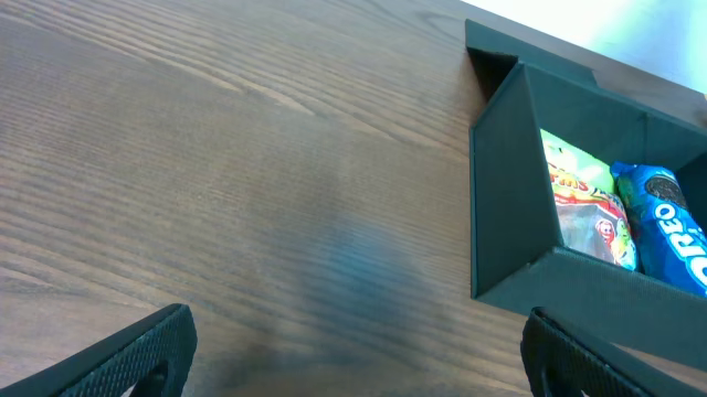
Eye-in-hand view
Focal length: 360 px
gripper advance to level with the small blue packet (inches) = 6
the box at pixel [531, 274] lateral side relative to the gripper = right
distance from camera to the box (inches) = 8
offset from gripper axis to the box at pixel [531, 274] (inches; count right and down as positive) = [+4, +2]
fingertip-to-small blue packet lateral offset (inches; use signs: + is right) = +10
